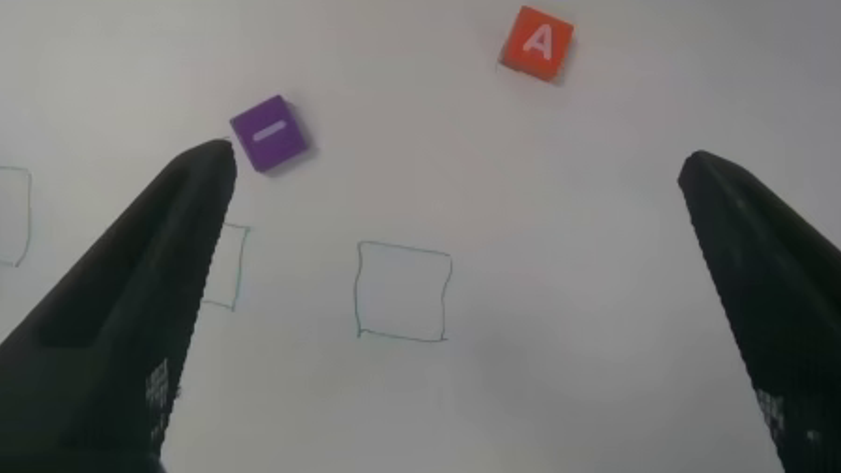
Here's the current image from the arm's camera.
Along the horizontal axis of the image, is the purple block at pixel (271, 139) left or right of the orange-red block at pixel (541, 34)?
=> left
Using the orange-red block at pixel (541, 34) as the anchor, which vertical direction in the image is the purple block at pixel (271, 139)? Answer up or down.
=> down
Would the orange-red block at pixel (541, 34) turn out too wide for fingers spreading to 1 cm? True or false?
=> true
